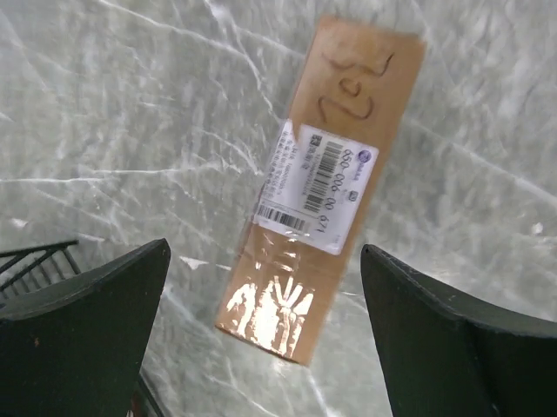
The cardboard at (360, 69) lies to the gripper's right.
To grasp the white label, the jaws have to slide right.
Relative to the camera, the cardboard sits at a depth of 0.222 m.
The fingertips would draw even with the white label after a forward move of 0.082 m.
